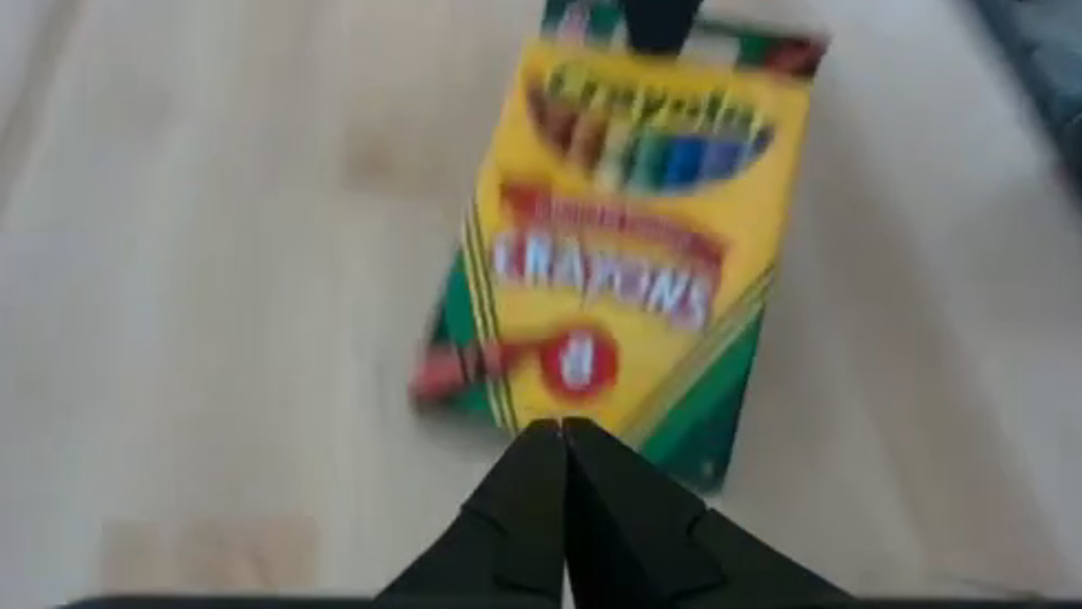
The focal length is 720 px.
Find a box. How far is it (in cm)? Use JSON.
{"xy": [636, 246], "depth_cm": 15.5}
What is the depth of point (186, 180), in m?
0.184
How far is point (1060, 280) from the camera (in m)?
0.198
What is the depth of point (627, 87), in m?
0.163
